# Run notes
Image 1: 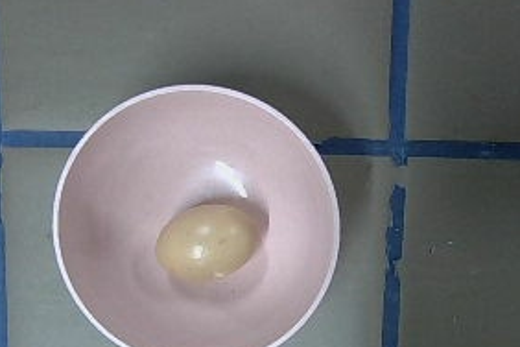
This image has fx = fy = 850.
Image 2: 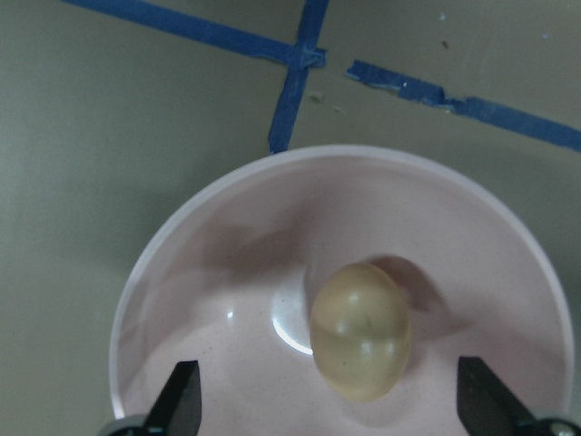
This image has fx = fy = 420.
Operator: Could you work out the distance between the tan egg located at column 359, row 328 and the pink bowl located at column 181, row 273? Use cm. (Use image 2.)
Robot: 7.2 cm.
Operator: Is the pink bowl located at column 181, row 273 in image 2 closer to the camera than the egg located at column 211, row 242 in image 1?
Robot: Yep.
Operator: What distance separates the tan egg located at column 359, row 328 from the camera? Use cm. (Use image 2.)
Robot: 16.3 cm.
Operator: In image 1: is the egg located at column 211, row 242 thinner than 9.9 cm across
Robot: Yep.
